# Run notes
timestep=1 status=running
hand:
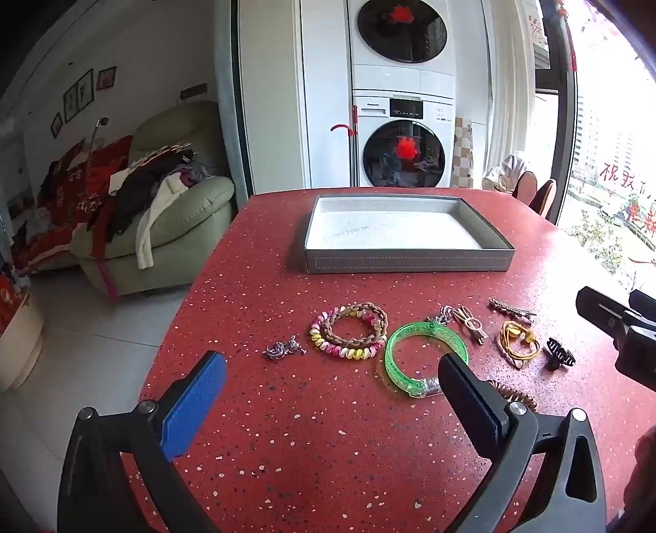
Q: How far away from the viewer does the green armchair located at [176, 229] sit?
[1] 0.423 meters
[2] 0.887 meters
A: [2] 0.887 meters
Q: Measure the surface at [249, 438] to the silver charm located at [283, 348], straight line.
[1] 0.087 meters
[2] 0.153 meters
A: [1] 0.087 meters
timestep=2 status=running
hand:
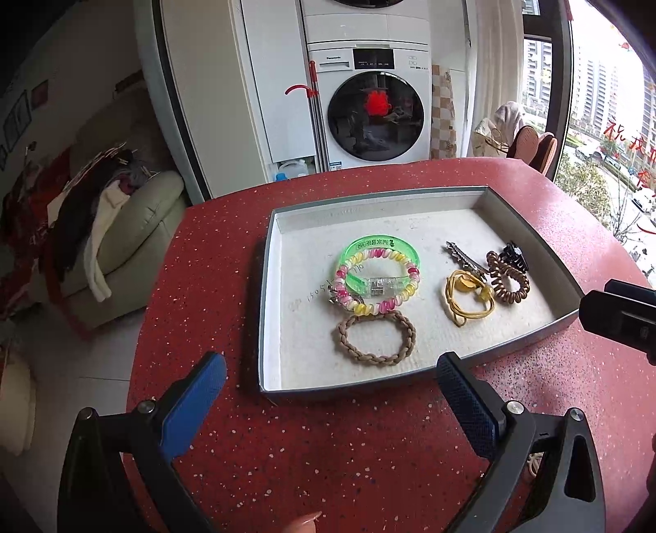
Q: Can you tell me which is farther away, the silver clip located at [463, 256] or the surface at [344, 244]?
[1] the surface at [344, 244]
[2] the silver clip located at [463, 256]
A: [1] the surface at [344, 244]
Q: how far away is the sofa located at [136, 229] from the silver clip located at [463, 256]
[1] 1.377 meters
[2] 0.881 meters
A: [2] 0.881 meters
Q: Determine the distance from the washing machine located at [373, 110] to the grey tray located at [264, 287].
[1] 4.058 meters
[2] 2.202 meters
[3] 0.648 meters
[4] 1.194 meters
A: [4] 1.194 meters
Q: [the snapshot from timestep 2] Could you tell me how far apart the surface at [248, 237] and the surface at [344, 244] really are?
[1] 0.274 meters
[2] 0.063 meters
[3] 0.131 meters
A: [3] 0.131 meters
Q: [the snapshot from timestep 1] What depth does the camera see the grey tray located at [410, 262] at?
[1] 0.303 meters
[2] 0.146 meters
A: [1] 0.303 meters
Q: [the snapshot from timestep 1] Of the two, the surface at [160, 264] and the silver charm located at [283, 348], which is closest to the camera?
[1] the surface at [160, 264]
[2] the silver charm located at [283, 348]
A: [2] the silver charm located at [283, 348]
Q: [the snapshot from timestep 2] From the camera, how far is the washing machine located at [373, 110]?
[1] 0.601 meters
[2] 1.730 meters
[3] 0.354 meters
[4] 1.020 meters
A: [4] 1.020 meters
